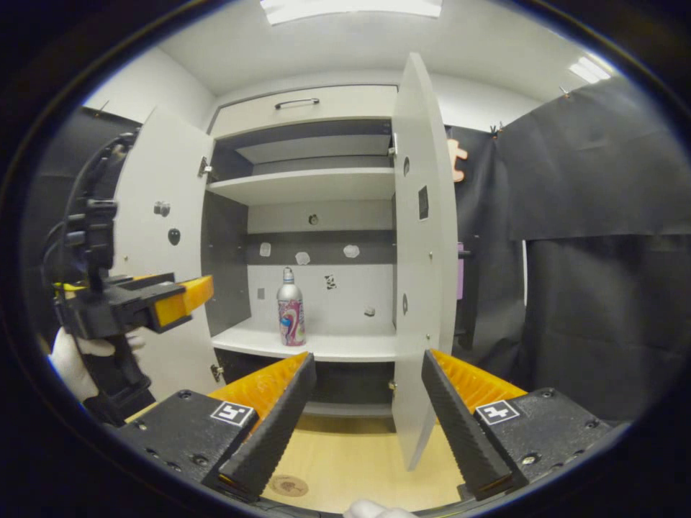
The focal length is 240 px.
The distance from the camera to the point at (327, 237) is 0.71 metres.
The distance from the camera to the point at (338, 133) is 0.54 metres.
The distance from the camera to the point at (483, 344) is 0.94 metres.
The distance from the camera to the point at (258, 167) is 0.73 metres.
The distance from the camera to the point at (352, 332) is 0.62 metres.
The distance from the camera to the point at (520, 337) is 0.88 metres.
